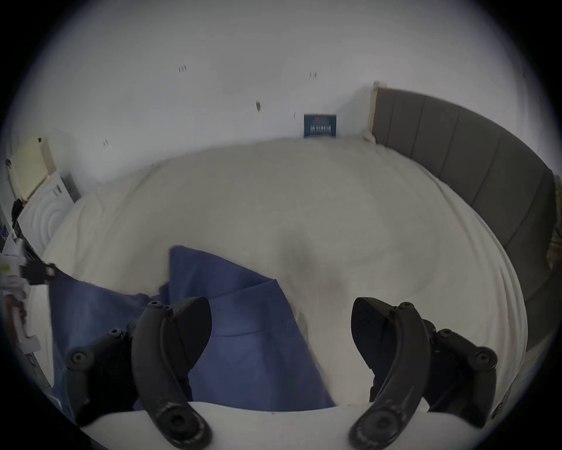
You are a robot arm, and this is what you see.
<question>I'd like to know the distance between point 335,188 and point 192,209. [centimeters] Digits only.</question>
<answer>33.3</answer>
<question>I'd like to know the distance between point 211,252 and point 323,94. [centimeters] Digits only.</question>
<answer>85.5</answer>
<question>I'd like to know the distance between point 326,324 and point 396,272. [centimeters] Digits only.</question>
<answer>13.5</answer>
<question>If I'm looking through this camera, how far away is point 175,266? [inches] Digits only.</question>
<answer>8.6</answer>
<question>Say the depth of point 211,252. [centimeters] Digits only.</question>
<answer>26.2</answer>
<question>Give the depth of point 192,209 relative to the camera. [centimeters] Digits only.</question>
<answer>35.2</answer>
